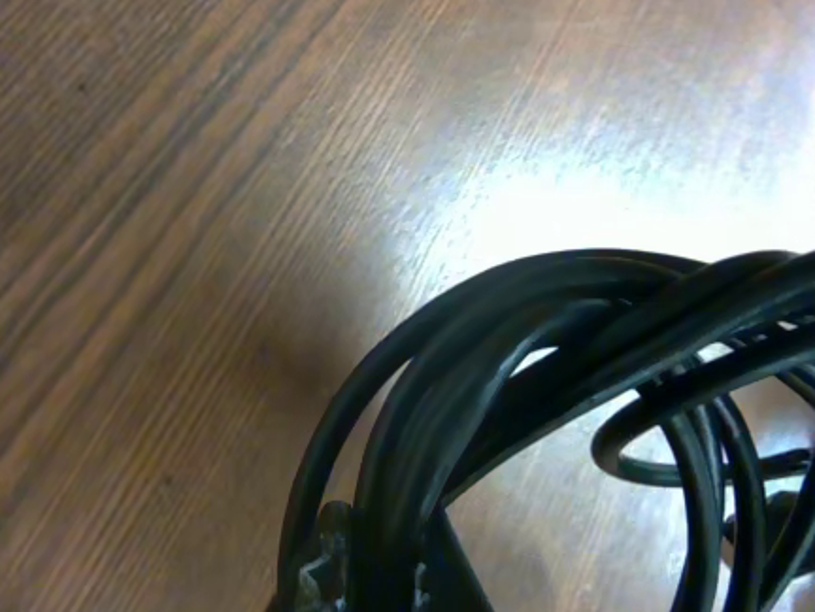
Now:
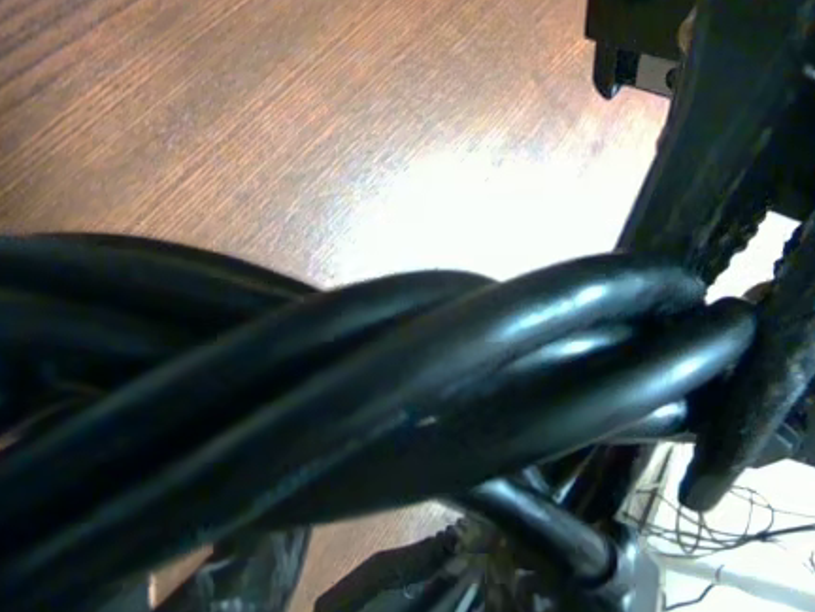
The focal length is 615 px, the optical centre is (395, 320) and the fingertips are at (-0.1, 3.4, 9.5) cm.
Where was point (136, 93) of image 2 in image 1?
[377, 130]
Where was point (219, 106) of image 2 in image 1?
[473, 122]
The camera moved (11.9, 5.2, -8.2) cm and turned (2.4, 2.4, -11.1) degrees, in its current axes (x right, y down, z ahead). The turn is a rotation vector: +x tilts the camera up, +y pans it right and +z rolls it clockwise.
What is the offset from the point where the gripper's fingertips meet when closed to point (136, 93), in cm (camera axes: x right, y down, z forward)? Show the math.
Match in image 1: (377, 130)
Lens distortion: small
Corrected for the turn = (377, 130) rotated by (-2.4, -2.4, 11.1) degrees = (386, 155)
Shift in x = 386 − 136 = 250 px
Pixels from centre = 386 − 395 = -9 px
Depth = (focal length × move right − pixels from centre × move ahead) / shift = (615 × 11.9 − (-9) × (-8.2)) / 250 = (7318.5 − 73.8) / 250 = 7244.7 / 250 = 29.0 cm
Right of the camera = (x − centre x) × depth / focal length = (136 − 395) × 29.0 / 615 = -12.2 cm
Down from the camera = (y − centre y) × depth / focal length = (93 − 320) × 29.0 / 615 = -10.7 cm
Offset = (right, down, depth) − fingertips = (-12.2, -10.7, 29.0) − (-0.1, 3.4, 9.5) = (-12.1, -14.1, 19.5) cm
Between the fingers? no
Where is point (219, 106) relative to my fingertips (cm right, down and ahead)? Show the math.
Match in image 1: (473, 122)
Lens distortion: small
Corrected for the turn = (473, 122) rotated by (-2.4, -2.4, 11.1) degrees = (480, 167)
Shift in x = 480 − 219 = 261 px
Pixels from centre = 480 − 395 = 85 px
Depth = (focal length × move right − pixels from centre × move ahead) / shift = (615 × 11.9 − 85 × (-8.2)) / 261 = (7318.5 − (-697)) / 261 = 8015.5 / 261 = 30.7 cm
Right of the camera = (x − centre x) × depth / focal length = (219 − 395) × 30.7 / 615 = -8.8 cm
Down from the camera = (y − centre y) × depth / focal length = (106 − 320) × 30.7 / 615 = -10.7 cm
Offset = (right, down, depth) − fingertips = (-8.8, -10.7, 30.7) − (-0.1, 3.4, 9.5) = (-8.7, -14.1, 21.2) cm
Between the fingers? no
